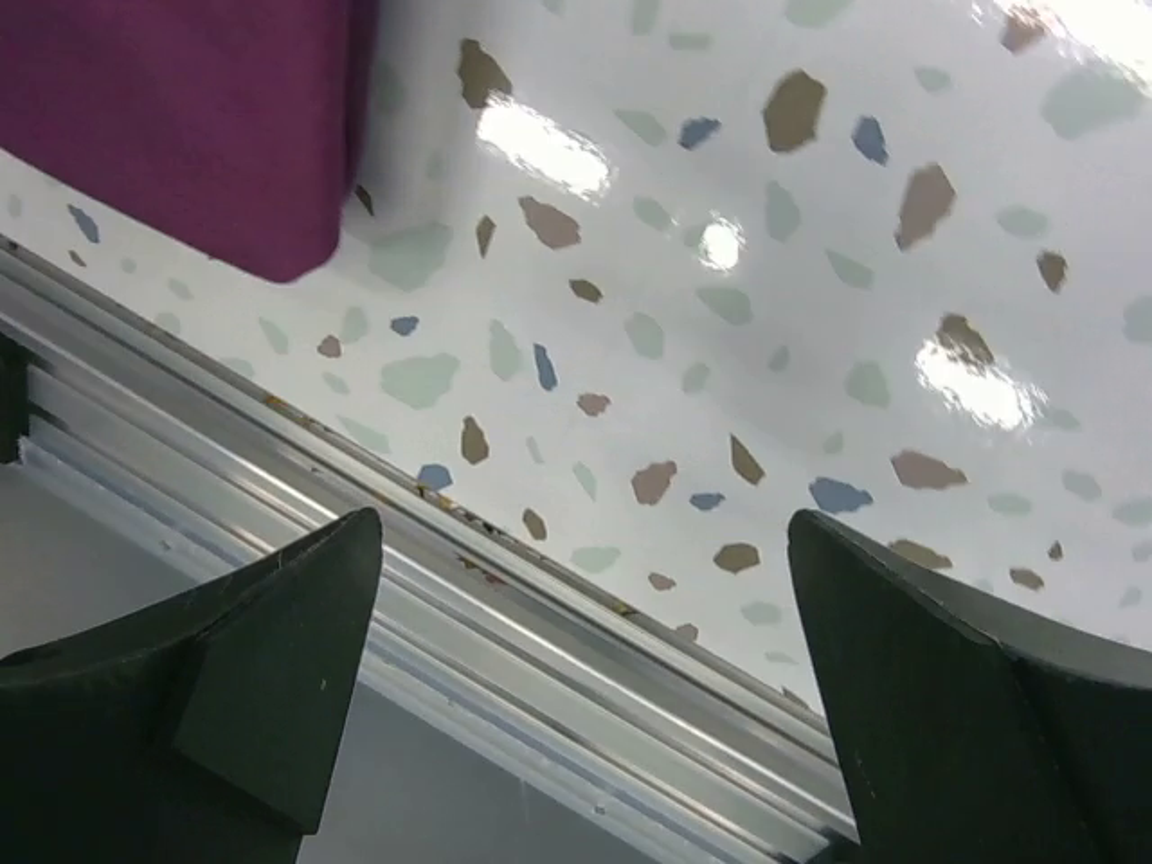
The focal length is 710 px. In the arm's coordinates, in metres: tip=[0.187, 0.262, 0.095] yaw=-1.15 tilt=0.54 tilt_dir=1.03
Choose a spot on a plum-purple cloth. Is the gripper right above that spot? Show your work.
Plum-purple cloth: pixel (206, 117)
Where the gripper would land: (675, 387)
Gap right in the picture ~ -0.114 m
Gap up in the picture ~ 0.078 m
Picture right, in the arm's axes = (cos(yaw), sin(yaw)) = (cos(-1.15), sin(-1.15)) = (0.408, -0.913)
Picture up, in the arm's axes = (-sin(yaw), cos(yaw)) = (0.913, 0.408)
Move = gap right * picture right + gap up * picture up = -0.114 * (0.408, -0.913) + 0.078 * (0.913, 0.408) = (0.025, 0.136) m
New position = tip + move = (0.187, 0.262) + (0.025, 0.136) = (0.212, 0.398) m
Distance to move = sqrt(0.025**2 + 0.136**2) = 0.138 m
Lined up (within 0.02 m)? 0.138 >= 0.02, so no
